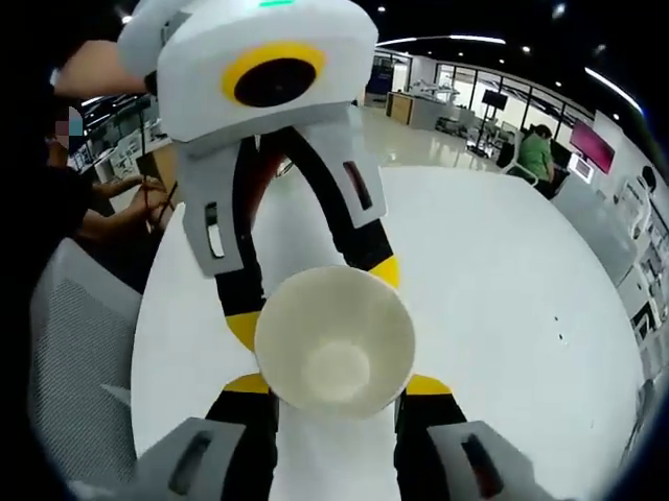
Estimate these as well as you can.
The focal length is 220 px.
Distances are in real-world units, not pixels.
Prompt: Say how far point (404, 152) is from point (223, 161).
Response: Approximately 121in.

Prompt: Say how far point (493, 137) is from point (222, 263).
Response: Approximately 200in.

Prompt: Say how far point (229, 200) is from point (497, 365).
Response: Approximately 12in.

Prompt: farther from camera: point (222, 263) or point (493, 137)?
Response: Point (493, 137).

